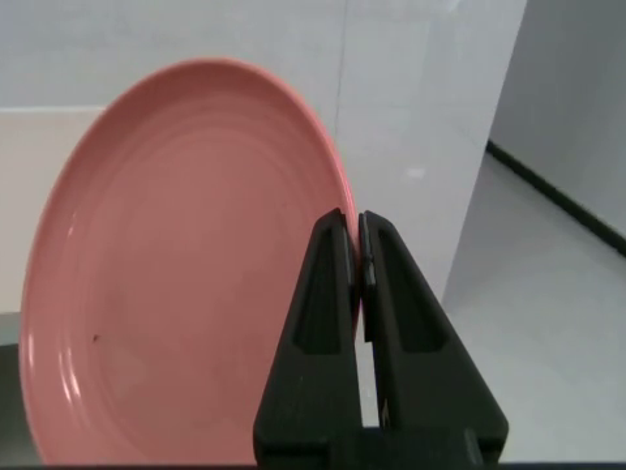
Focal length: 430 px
the pink plate at (x=181, y=261) depth value: 6.7 inches
farther of pixel (x=210, y=45) and pixel (x=137, y=216): Pixel (x=210, y=45)
d(the pink plate at (x=181, y=261), pixel (x=176, y=156)): 1.7 inches
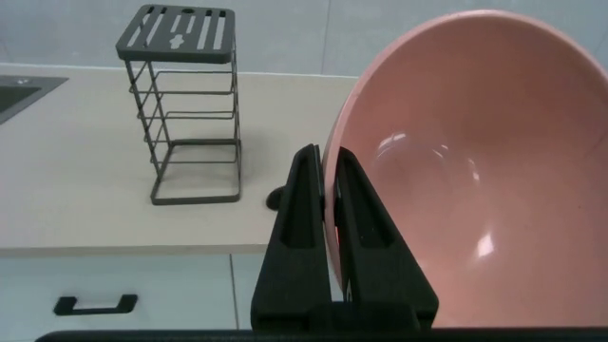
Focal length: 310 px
pixel (x=220, y=270) depth value: 16.5 inches
farther of the pink bowl at (x=476, y=171) and pixel (x=275, y=280): The pink bowl at (x=476, y=171)
d(pixel (x=110, y=225), the pink bowl at (x=476, y=171)): 16.1 inches
